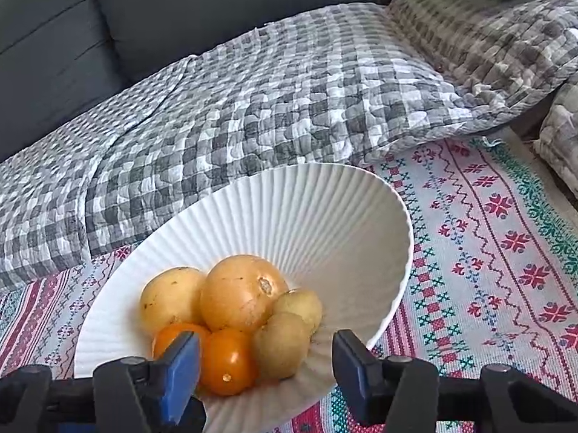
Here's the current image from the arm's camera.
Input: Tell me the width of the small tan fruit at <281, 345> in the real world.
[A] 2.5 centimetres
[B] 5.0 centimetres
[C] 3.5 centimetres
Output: A
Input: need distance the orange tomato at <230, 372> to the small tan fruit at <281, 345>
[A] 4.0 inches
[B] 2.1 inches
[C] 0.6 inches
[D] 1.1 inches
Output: D
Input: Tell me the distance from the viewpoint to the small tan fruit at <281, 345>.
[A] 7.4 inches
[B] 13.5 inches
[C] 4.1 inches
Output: A
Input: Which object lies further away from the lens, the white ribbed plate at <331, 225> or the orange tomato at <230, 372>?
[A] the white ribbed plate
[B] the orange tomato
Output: A
